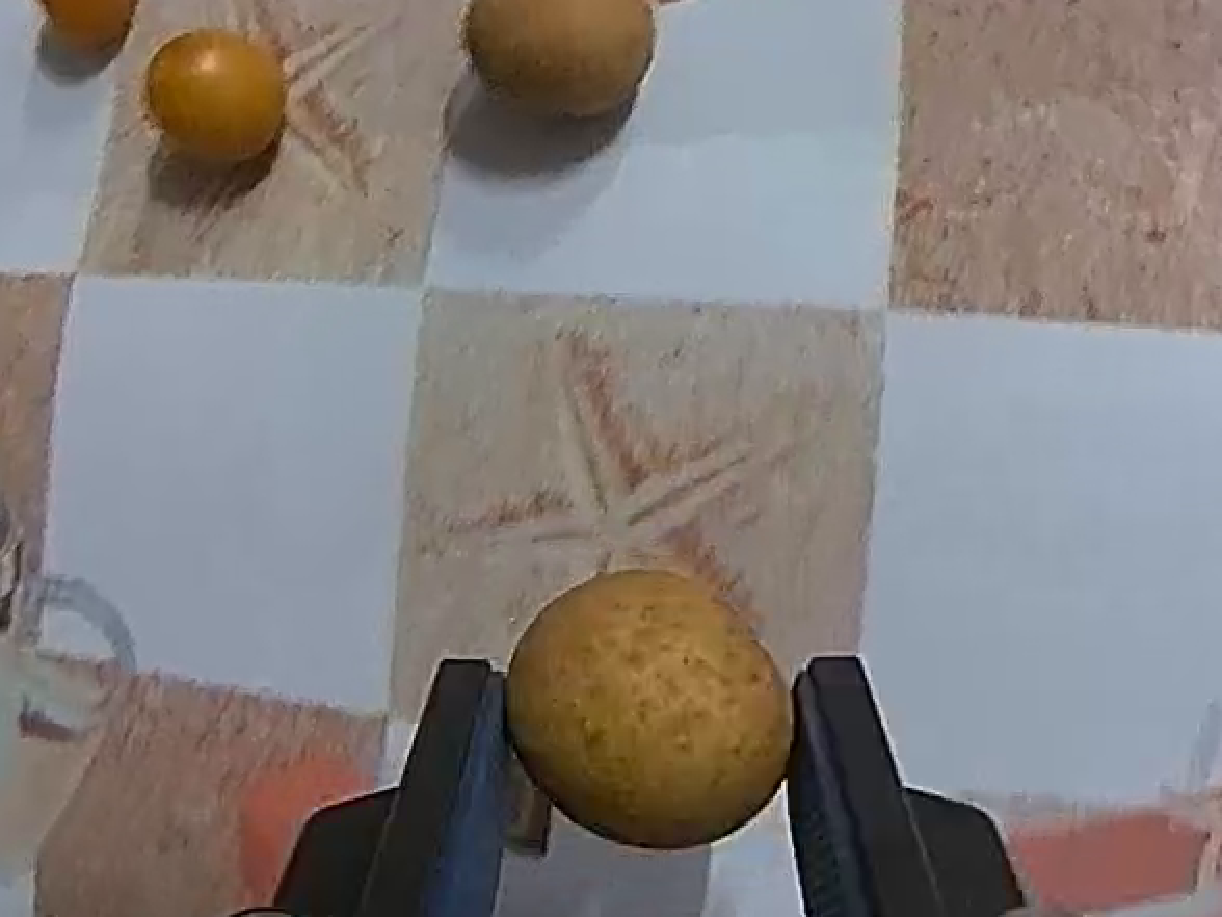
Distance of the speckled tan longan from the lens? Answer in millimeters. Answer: 110 millimeters
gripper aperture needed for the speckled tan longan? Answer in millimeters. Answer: 26 millimeters
